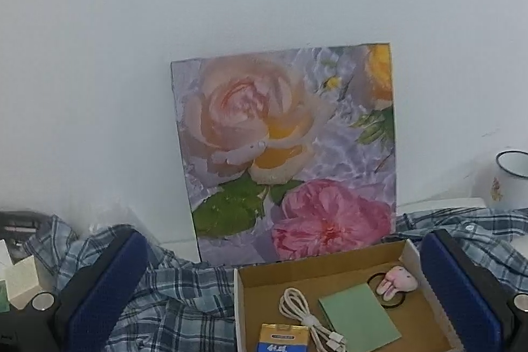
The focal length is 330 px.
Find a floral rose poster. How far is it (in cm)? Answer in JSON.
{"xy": [289, 137], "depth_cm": 44.3}
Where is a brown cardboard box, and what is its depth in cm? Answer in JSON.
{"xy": [429, 339], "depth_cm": 31.2}
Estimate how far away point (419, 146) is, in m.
0.536
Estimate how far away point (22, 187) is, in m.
0.441
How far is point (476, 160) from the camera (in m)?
0.576
